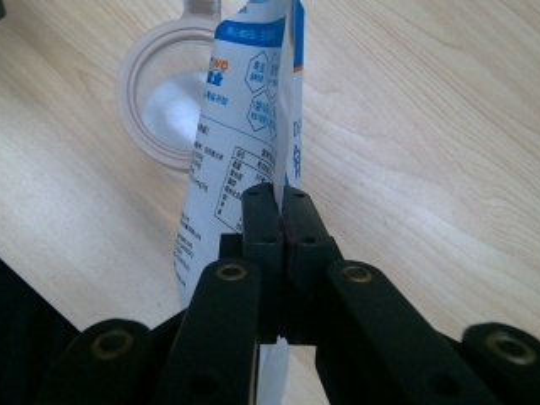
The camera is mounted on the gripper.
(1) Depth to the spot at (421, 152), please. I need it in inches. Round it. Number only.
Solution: 12
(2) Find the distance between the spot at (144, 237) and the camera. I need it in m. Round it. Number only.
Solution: 0.27
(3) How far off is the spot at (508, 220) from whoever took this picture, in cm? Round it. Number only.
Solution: 31
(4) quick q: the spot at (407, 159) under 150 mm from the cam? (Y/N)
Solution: N.
